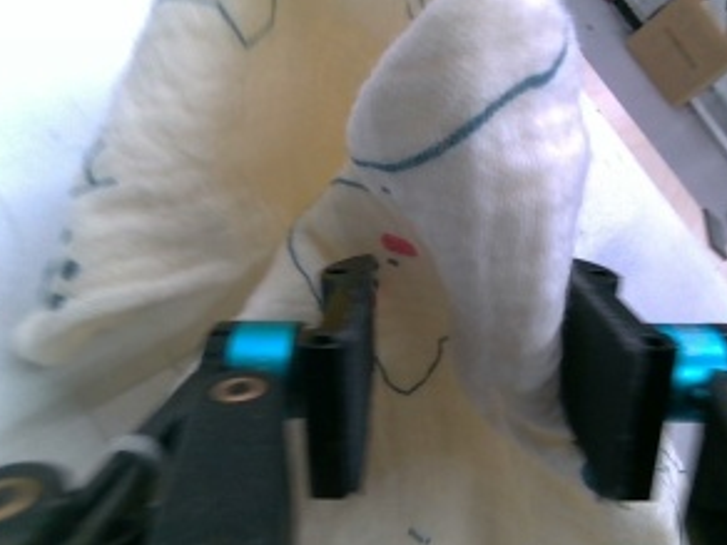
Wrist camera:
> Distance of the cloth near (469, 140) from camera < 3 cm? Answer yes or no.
No.
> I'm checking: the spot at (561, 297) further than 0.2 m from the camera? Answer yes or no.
No.
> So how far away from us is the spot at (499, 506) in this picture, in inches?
Roughly 5.4 in from the viewpoint.
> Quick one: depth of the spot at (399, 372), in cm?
The depth is 13.5 cm.
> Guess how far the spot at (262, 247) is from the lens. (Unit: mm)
Around 126 mm.
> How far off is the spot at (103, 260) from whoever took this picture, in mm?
Around 99 mm.
